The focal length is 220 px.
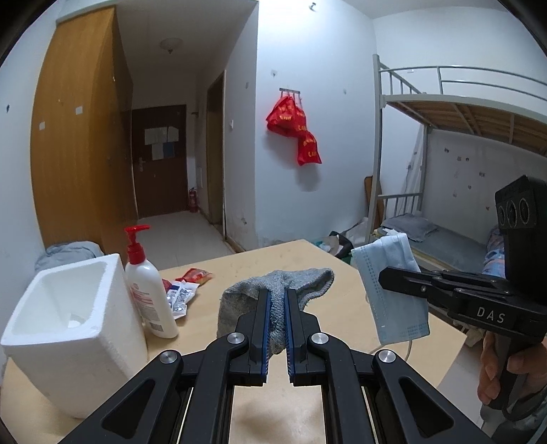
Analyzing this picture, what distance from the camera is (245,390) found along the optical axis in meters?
0.23

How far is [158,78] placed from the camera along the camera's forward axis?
2.88 meters

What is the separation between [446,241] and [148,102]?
15.353 ft

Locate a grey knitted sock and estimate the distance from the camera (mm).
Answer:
[275, 287], 122 mm

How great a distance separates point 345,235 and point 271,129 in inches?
48.81

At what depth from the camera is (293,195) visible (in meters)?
1.91

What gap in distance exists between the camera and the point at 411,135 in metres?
1.92

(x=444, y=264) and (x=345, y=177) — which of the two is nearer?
(x=444, y=264)

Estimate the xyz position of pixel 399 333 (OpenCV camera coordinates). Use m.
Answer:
(0.103, 0.089, 0.139)

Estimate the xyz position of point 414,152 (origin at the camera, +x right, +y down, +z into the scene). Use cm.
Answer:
(152.5, -78.9, 194.8)

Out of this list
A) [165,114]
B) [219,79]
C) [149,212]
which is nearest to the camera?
[219,79]

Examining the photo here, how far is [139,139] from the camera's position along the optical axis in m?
3.19

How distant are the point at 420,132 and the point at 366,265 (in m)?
2.44

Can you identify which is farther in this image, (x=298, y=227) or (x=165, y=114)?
(x=165, y=114)

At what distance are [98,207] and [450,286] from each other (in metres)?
1.91

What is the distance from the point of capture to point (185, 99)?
11.094 ft

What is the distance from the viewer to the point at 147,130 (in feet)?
10.58

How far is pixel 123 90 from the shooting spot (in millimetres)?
2027
